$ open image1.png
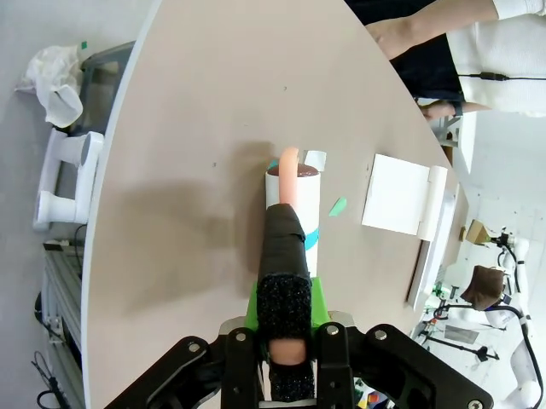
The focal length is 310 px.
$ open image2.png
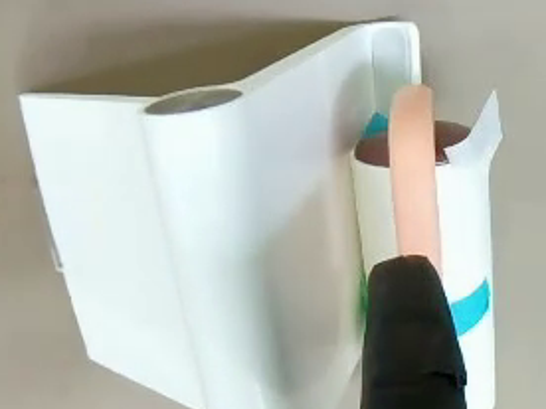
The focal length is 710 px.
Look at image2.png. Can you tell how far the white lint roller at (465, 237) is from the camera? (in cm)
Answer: Around 21.0cm.
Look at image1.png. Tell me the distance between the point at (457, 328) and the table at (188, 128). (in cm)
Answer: Around 317.7cm.
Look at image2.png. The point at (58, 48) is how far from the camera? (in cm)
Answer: Around 23.0cm.
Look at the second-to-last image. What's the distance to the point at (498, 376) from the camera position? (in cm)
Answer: Around 267.3cm.
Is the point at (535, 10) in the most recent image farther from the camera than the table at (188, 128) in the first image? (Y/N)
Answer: Y.
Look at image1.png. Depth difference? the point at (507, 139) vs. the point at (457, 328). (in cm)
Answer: Around 51.4cm.
